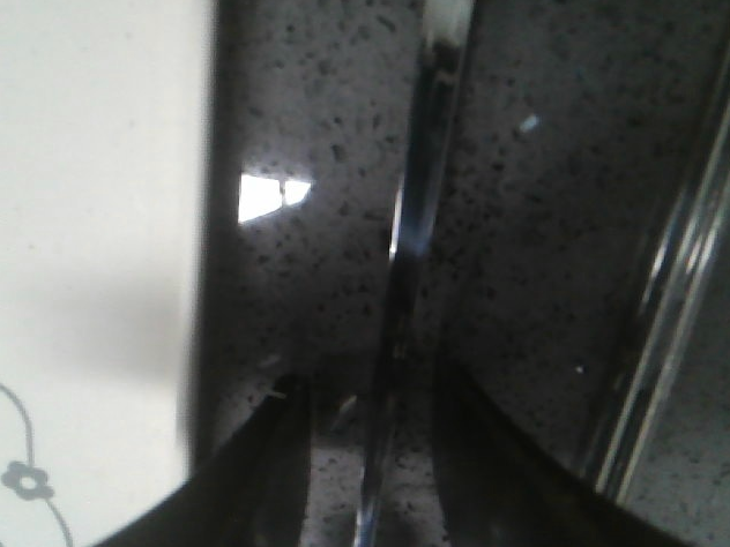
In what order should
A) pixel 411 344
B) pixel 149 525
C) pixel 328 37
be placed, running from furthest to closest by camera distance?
pixel 411 344, pixel 328 37, pixel 149 525

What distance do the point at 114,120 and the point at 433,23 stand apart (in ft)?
0.203

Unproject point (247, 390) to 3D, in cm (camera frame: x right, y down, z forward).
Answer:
(-2.6, 2.6, 12.8)

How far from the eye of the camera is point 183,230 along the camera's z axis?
11.4 centimetres

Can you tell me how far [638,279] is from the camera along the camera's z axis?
0.387ft

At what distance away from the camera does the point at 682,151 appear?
109 mm

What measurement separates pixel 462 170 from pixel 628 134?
0.104 feet

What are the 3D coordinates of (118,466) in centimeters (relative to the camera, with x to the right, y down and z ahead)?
(-5.7, 4.5, 13.4)

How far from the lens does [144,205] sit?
11.2 centimetres

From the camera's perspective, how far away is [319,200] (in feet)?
0.371

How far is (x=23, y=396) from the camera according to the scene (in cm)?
12.8

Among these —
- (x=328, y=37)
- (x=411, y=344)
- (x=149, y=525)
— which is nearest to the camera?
(x=149, y=525)

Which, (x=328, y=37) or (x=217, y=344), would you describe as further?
(x=217, y=344)

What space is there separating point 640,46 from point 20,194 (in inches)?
4.76

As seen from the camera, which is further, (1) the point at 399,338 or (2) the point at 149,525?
(1) the point at 399,338

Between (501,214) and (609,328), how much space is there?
3.5 centimetres

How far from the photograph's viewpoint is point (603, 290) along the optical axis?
4.68 inches

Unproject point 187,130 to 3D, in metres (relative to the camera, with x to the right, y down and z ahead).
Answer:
(-0.033, -0.027, 0.107)

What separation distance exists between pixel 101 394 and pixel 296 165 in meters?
0.068

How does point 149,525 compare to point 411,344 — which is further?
point 411,344

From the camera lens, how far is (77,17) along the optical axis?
0.101m

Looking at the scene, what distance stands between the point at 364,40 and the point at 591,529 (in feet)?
0.278

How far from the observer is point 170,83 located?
0.342 ft
